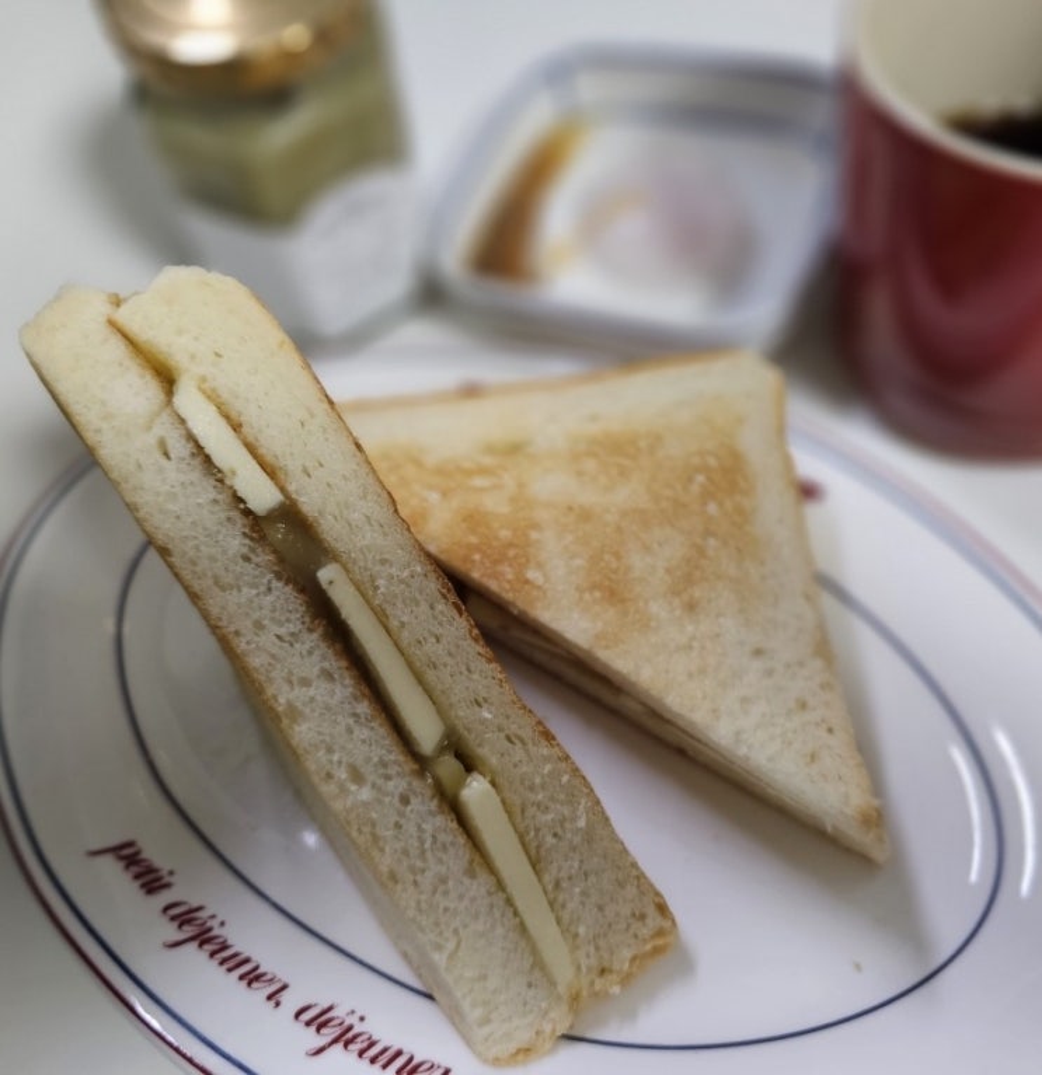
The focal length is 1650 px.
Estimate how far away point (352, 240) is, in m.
0.375
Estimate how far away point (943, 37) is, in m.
0.369
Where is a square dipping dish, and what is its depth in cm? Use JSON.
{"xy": [643, 198], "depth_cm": 42.1}
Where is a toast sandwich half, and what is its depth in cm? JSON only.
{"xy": [354, 655], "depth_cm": 27.9}
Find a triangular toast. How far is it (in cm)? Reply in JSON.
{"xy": [644, 558], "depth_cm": 30.6}
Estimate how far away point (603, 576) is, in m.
0.302
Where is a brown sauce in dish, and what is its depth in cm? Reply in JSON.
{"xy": [523, 206], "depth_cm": 41.4}
